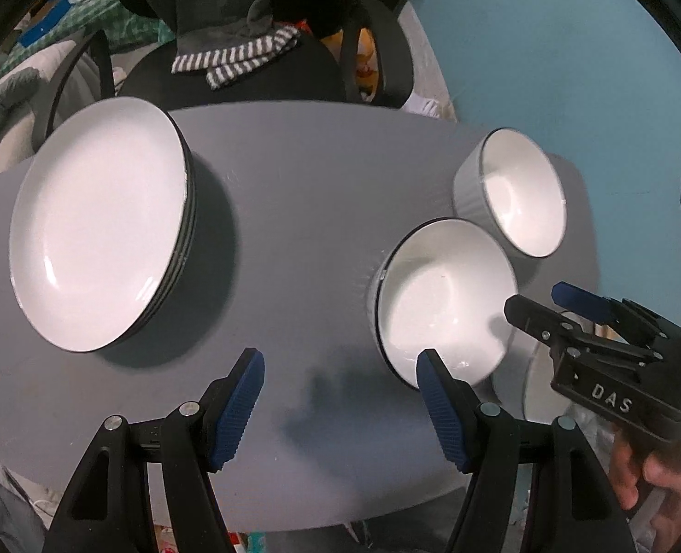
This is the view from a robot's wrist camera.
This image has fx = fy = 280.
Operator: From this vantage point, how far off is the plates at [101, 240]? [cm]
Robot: 14.8 cm
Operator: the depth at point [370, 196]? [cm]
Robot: 21.3 cm
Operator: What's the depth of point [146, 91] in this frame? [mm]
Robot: 358 mm
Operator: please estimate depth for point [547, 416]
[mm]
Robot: 179 mm
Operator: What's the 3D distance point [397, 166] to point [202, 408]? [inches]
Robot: 8.6 in
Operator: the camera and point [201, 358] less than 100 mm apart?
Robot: no
